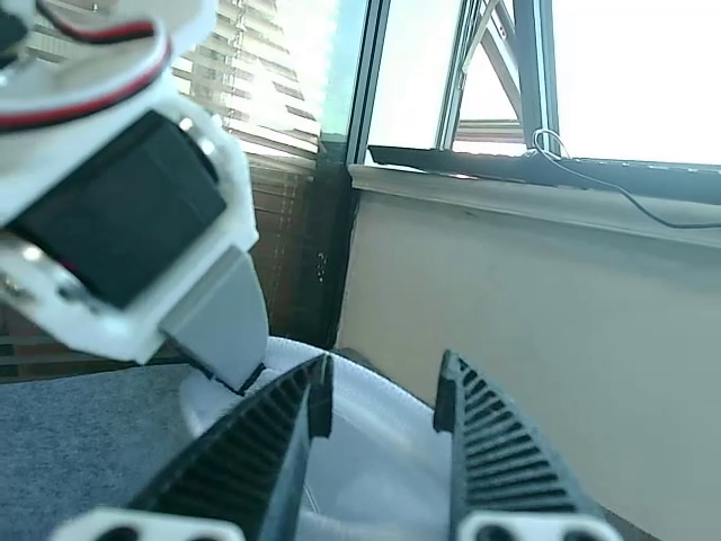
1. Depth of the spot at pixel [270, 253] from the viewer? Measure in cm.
69.0
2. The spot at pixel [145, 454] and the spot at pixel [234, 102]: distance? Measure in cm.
41.2
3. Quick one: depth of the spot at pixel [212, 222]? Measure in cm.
11.2
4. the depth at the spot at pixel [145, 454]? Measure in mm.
415
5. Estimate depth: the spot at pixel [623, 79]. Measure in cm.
77.4
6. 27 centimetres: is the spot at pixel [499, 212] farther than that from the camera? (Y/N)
Y
